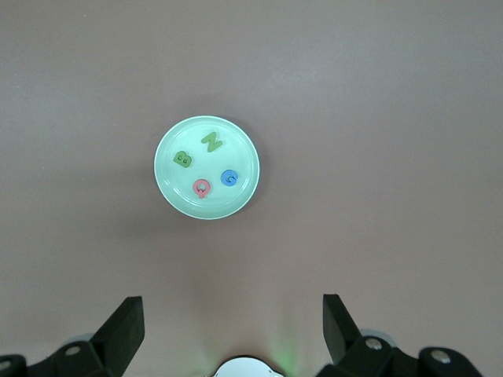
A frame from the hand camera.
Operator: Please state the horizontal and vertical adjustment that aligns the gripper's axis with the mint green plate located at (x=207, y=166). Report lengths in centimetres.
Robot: 7.5 centimetres to the left, 5.4 centimetres up
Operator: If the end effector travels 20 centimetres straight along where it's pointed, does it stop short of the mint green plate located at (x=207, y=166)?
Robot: yes
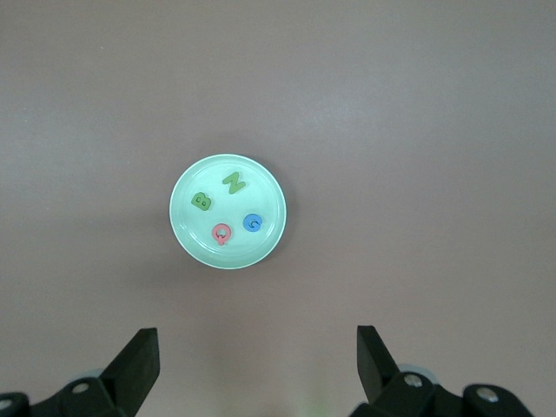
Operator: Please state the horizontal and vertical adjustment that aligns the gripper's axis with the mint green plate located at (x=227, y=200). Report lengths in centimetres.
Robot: 7.7 centimetres to the left, 2.7 centimetres up
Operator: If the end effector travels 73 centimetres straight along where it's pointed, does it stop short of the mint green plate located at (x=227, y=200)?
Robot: no
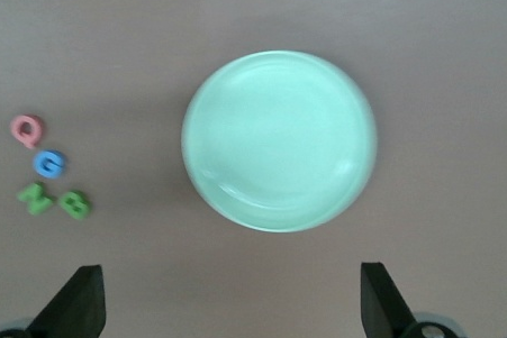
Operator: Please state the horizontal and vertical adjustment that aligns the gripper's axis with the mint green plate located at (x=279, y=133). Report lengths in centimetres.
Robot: 3.4 centimetres to the right, 0.1 centimetres up
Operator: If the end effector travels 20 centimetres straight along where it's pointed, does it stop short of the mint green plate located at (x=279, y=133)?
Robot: yes
